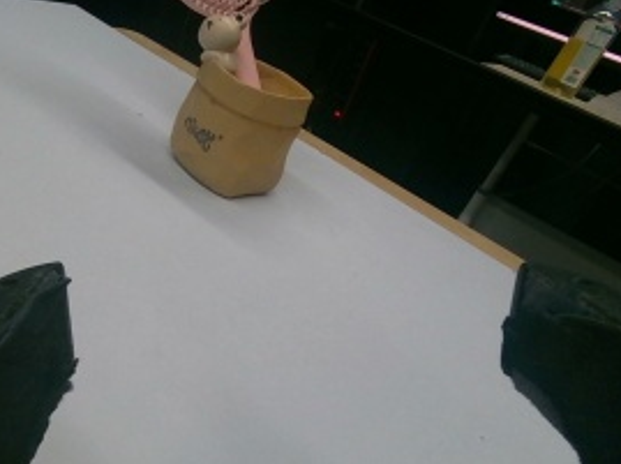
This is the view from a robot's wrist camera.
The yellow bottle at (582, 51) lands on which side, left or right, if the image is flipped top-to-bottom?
right

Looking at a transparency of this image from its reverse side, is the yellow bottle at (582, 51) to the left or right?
left

